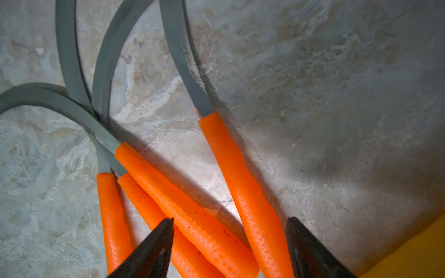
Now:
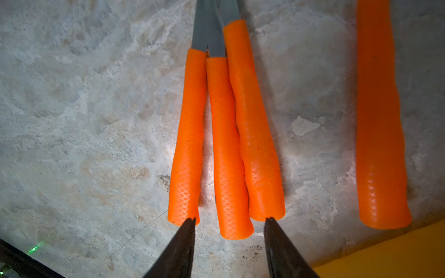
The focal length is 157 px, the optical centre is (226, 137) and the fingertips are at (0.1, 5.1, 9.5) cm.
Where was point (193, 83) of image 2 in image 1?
[108, 198]
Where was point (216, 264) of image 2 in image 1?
out of view
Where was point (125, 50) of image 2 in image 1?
[57, 178]
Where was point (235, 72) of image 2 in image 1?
[141, 181]
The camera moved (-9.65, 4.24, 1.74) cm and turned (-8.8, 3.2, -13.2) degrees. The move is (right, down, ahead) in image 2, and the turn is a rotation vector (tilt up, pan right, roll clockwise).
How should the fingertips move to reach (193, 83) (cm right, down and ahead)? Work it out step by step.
Match in image 1: (108, 198)
Lens distortion: small
Without the rotation = (108, 198) rotated by (8.8, -3.2, 13.2) degrees = (90, 145)
Parallax in x = 90 - 193 = -103 px
Pixels from centre = 90 - 226 = -136 px
Depth = (focal length · move right - pixels from centre · move ahead) / parallax = (157 · (-9.65) - (-136) · 1.74) / (-103) = (-1515.05 - (-236.64)) / (-103) = -1278.41 / (-103) = 12.4 cm
Right of the camera ≈ -2.6 cm
Down from the camera ≈ -4.0 cm
Offset = (right, down, depth) - fingertips = (-2.6, -4.0, 12.4) - (0.1, 5.1, 9.5) = (-2.7, -9.1, 2.9) cm
Would closing now pinch that exact spot? no
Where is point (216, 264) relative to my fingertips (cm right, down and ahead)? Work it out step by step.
Match in image 1: out of view, so can't triangulate
Depth ≈ 18.8 cm
Right of the camera ≈ -1.2 cm
Down from the camera ≈ 14.3 cm
Offset = (right, down, depth) - fingertips = (-1.2, 14.3, 18.8) - (0.1, 5.1, 9.5) = (-1.3, 9.2, 9.3) cm
Would closing now pinch that exact spot? no
